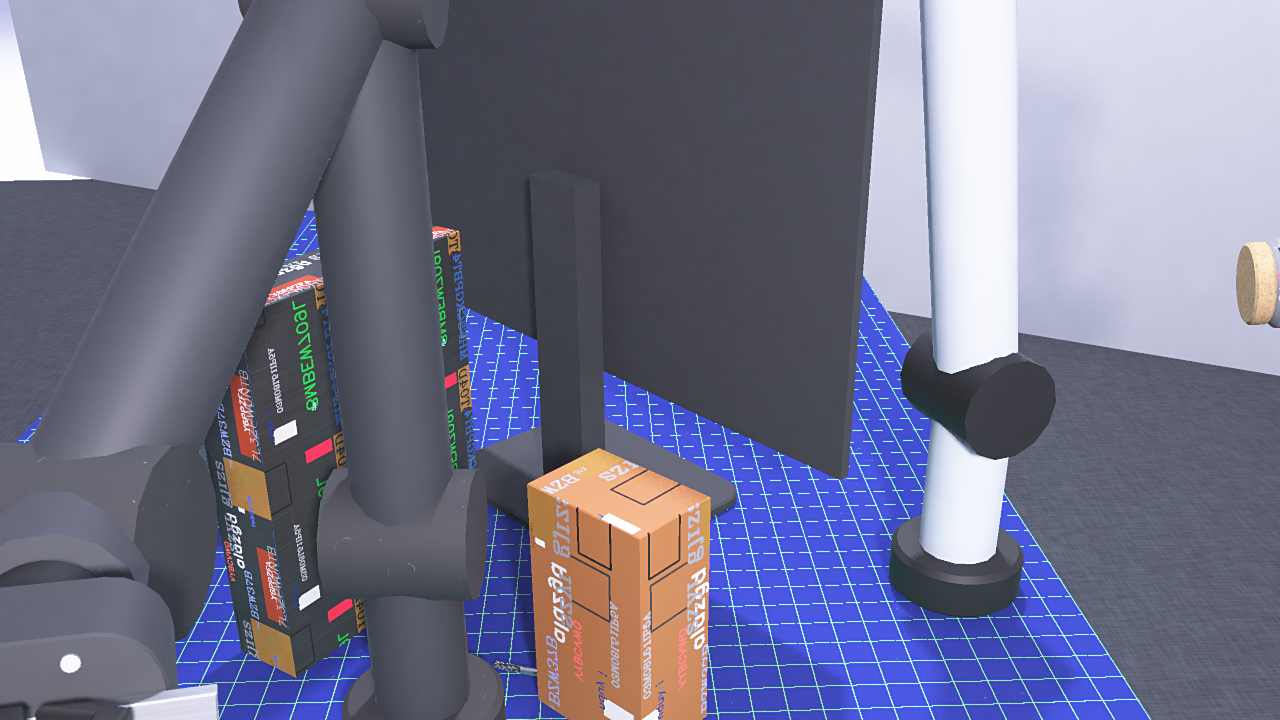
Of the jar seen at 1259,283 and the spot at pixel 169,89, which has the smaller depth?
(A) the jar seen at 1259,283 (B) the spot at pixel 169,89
(A)
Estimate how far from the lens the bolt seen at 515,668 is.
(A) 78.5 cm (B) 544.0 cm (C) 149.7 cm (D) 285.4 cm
(A)
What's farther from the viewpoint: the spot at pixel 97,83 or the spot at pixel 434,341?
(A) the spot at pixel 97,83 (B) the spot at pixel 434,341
(A)
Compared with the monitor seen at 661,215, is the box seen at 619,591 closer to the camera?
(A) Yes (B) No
(A)
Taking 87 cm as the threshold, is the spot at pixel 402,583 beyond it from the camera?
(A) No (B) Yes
(A)
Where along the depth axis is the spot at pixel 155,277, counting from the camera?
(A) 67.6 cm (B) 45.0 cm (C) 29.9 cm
(B)
